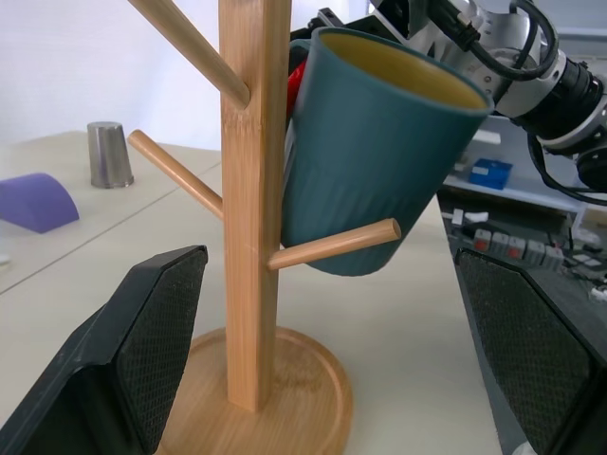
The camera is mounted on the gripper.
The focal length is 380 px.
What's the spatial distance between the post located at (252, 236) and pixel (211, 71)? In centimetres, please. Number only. 7.3
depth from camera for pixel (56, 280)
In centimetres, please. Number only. 33.7
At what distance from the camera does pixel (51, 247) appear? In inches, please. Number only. 15.2
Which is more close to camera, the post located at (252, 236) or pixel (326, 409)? post located at (252, 236)
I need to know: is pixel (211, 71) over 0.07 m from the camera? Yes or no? Yes.
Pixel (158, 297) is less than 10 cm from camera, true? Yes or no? Yes.
